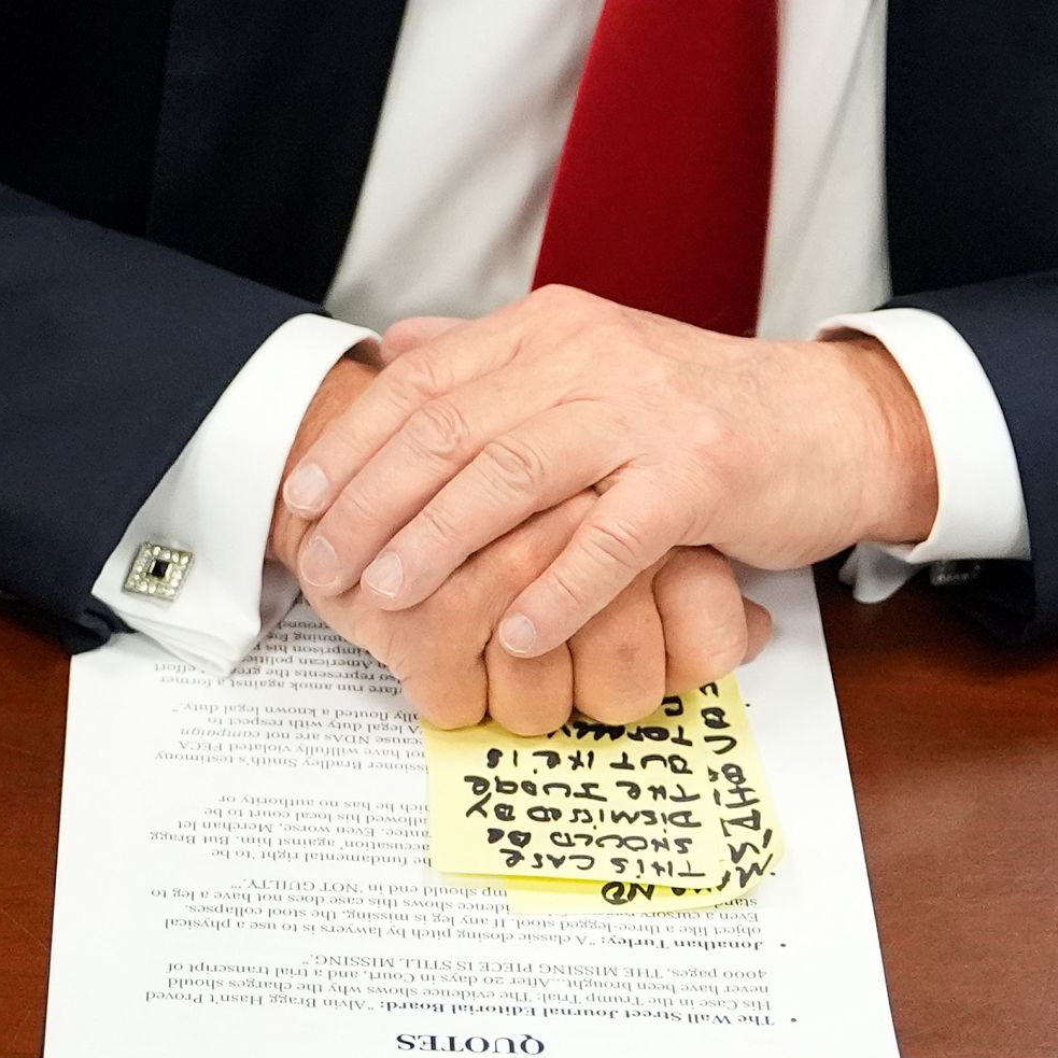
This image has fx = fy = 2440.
### How far do you reckon the white shirt cuff @ (x=230, y=505) is from the printed document @ (x=404, y=953), in centimetres?
Roughly 14.6cm in a straight line.

